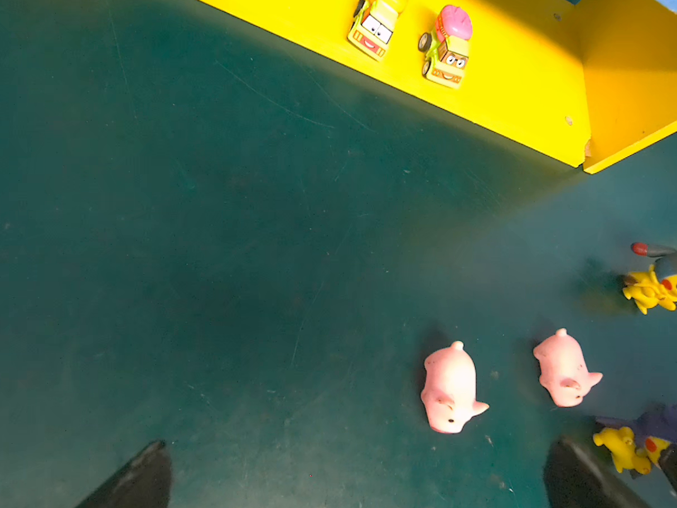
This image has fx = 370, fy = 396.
aim check on the pink plastic pig near 449,392, tolerance 4.5 cm
(Y/N)

N.

teleop check: sideways distance from claw to the small yellow toy near 617,439 in centimetres?

Right: 18.0 cm.

